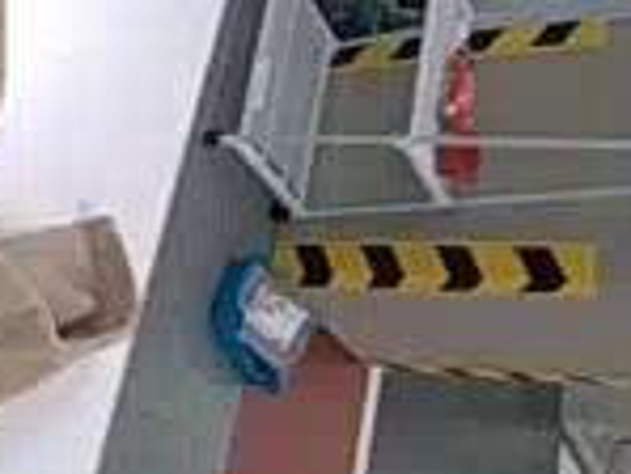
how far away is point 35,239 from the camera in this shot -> Roughly 42 cm
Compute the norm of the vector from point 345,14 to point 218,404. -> Roughly 126 cm
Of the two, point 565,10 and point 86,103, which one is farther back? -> Point 565,10
